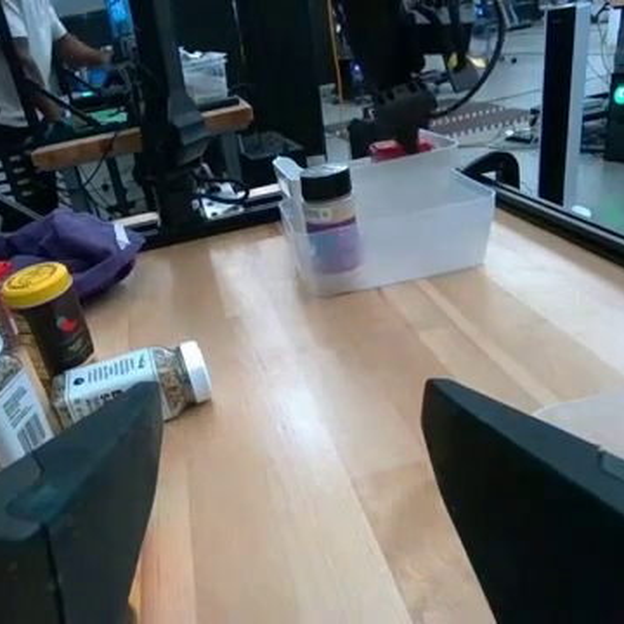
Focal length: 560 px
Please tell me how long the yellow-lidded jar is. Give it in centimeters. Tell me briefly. Best guess, 8.1 centimetres.
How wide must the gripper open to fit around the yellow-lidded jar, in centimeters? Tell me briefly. roughly 4.6 centimetres
